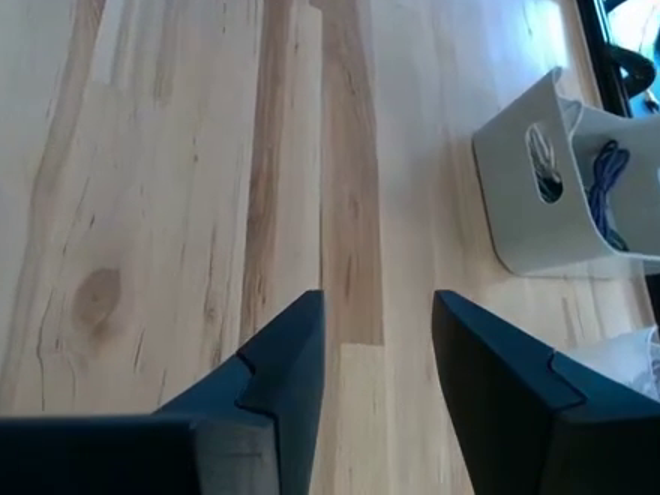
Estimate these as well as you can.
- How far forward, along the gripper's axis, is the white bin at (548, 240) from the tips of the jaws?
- Close to 20 centimetres.
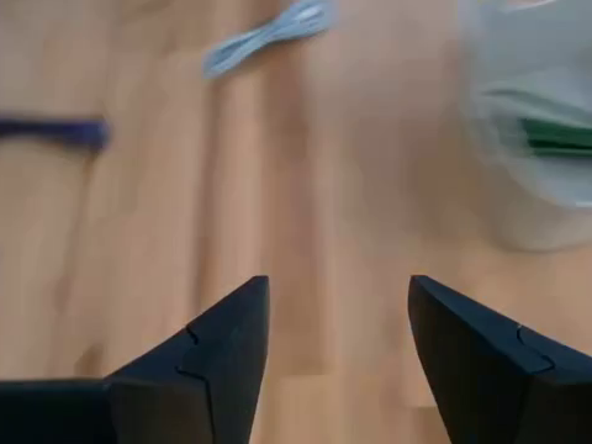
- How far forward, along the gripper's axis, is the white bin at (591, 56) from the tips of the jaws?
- Close to 19 centimetres.
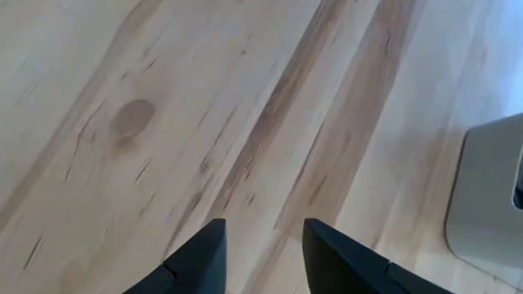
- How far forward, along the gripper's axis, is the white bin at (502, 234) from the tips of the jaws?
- Close to 12 centimetres.
